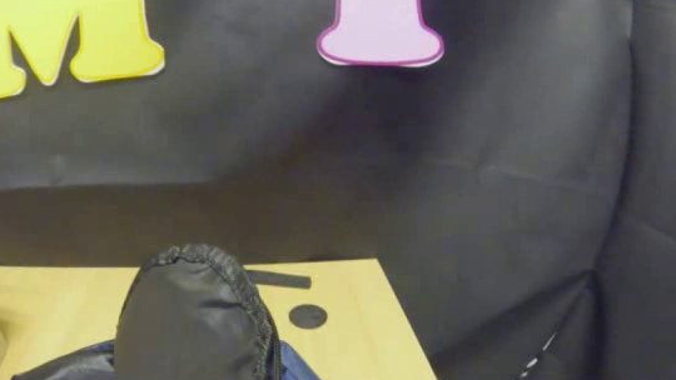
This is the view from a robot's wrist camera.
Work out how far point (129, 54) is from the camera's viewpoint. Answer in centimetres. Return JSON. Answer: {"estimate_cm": 51.7}
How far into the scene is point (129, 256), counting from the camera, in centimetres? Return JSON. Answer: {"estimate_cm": 65.6}
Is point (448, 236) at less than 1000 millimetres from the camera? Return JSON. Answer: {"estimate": true}
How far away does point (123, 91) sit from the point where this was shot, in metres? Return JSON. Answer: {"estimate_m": 0.537}
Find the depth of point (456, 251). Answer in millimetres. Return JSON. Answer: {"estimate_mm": 691}
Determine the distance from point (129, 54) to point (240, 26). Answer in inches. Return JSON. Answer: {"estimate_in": 6.5}
